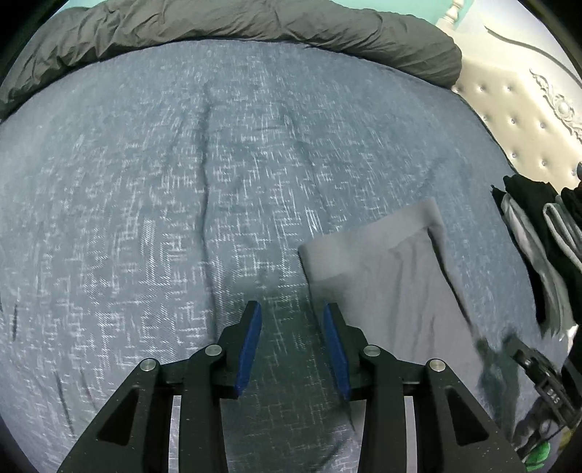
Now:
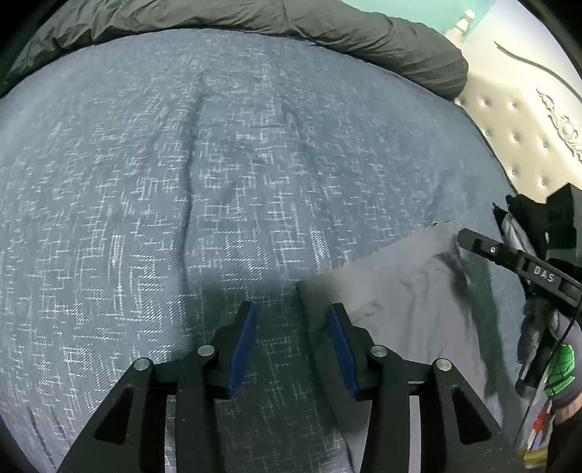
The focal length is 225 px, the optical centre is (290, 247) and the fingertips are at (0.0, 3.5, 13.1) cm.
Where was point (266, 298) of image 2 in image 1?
[270, 263]
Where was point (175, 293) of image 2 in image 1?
[197, 261]
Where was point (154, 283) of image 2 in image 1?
[180, 254]
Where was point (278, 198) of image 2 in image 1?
[278, 186]
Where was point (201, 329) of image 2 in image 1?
[218, 288]
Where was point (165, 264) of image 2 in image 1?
[189, 239]
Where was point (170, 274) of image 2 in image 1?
[193, 247]
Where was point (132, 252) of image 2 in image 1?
[162, 232]
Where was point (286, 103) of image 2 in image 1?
[283, 107]
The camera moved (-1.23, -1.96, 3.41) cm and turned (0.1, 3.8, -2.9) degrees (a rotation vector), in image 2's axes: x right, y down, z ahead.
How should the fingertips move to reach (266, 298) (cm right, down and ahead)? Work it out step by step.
Same point in image 1: (270, 263)
Lens distortion: small
With the camera's turn undone = (270, 263) rotated by (-0.1, -3.8, 2.9) degrees = (254, 262)
Parallax in y = 262 − 298 = -36 px
Pixels from centre = 262 − 247 = 15 px
Depth = (focal length × move down − pixels from centre × move ahead) ÷ parallax = (225 × (-1.96) − 15 × 3.41) ÷ (-36) = (-441 − 51.15) ÷ (-36) = -492.15 ÷ (-36) = 13.7 cm
Right of the camera = (x − centre x) × depth ÷ focal length = (266 − 290) × 13.7 ÷ 225 = -1.5 cm
Down from the camera = (y − centre y) × depth ÷ focal length = (298 − 247) × 13.7 ÷ 225 = 3.1 cm
Offset = (right, down, depth) − fingertips = (-1.5, 3.1, 13.7) − (0.0, 3.5, 13.1) = (-1.5, -0.4, 0.6) cm
Between the fingers? maybe
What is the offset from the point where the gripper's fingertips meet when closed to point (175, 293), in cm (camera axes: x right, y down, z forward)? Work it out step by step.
Same point in image 1: (197, 261)
Lens distortion: too large to triangulate
Depth ≈ 11.5 cm
Right of the camera ≈ -6.6 cm
Down from the camera ≈ 2.6 cm
Offset = (right, down, depth) − fingertips = (-6.6, 2.6, 11.5) − (0.0, 3.5, 13.1) = (-6.6, -0.9, -1.6) cm
Between the fingers? no
